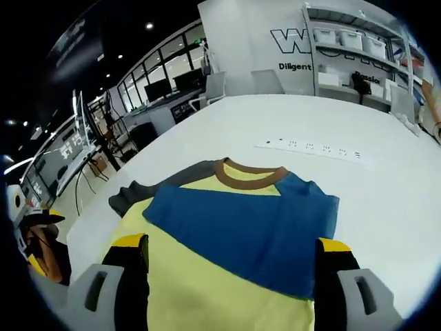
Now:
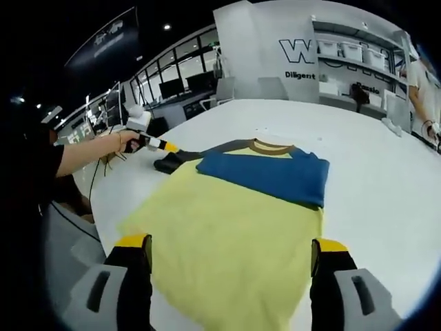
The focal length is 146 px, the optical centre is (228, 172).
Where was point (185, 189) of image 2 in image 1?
[164, 277]
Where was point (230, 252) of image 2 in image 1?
out of view
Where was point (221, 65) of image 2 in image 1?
[209, 61]
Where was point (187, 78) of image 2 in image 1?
[174, 78]
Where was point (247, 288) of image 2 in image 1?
out of view
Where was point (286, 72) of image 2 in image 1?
[280, 64]
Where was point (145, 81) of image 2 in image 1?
[132, 84]
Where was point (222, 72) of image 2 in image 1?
[211, 68]
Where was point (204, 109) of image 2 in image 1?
[193, 109]
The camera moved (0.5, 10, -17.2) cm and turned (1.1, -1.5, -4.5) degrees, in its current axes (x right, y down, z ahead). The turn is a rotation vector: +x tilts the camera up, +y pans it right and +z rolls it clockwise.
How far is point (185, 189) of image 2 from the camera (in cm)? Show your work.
Match in image 1: (164, 277)
Lens distortion: too large to triangulate
Depth ~ 31.6 cm
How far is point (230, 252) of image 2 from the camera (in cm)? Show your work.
Match in image 1: out of view, so can't triangulate
Depth ~ 19.0 cm
